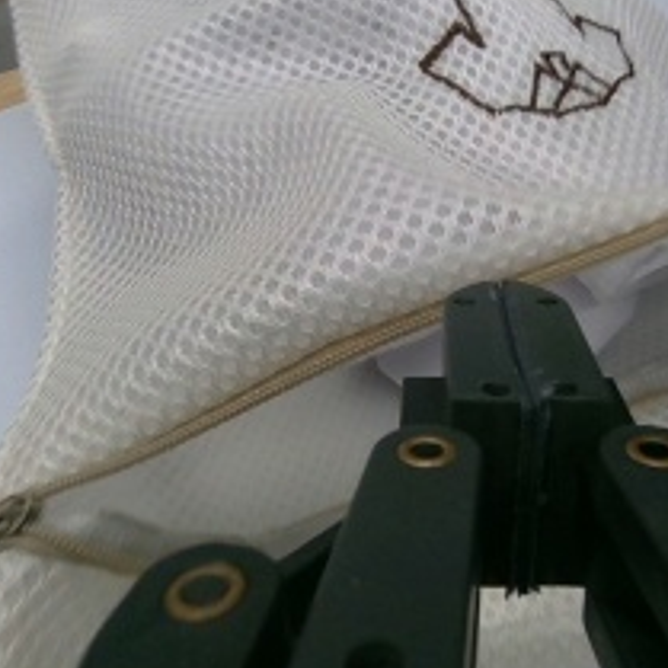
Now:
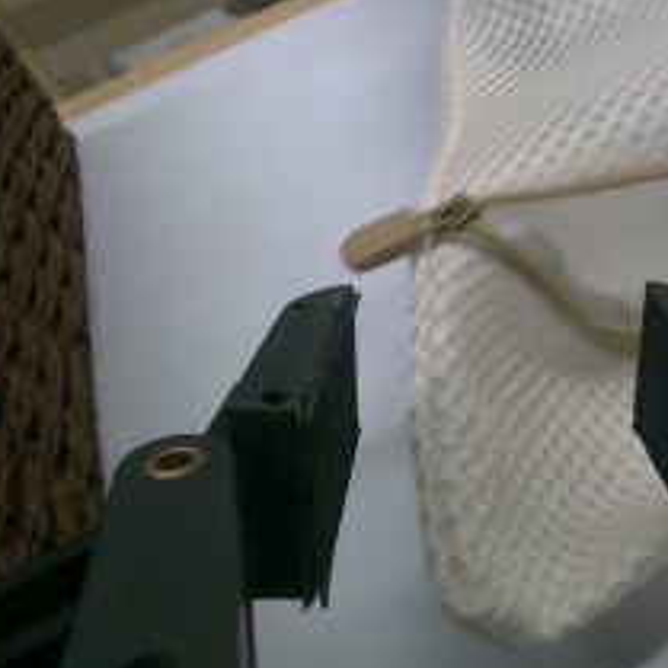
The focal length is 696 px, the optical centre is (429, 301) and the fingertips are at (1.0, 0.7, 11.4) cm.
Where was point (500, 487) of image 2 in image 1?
out of view
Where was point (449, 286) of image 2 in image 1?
[1, 609]
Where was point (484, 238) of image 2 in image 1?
[44, 542]
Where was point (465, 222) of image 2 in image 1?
[21, 525]
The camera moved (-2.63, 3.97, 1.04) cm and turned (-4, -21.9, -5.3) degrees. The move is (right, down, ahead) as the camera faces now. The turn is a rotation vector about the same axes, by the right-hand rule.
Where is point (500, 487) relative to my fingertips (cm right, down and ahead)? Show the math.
In image 1: out of view, so can't triangulate
Depth ≈ 10.3 cm
Right of the camera = (x − centre x) × depth ÷ focal length = (500 − 429) × 10.3 ÷ 696 = 1.1 cm
Down from the camera = (y − centre y) × depth ÷ focal length = (487 − 301) × 10.3 ÷ 696 = 2.8 cm
From the fingertips = (right, down, depth) − fingertips = (1.1, 2.8, 10.3) − (1.0, 0.7, 11.4) = (0.1, 2.1, -1.1) cm
Between the fingers? maybe
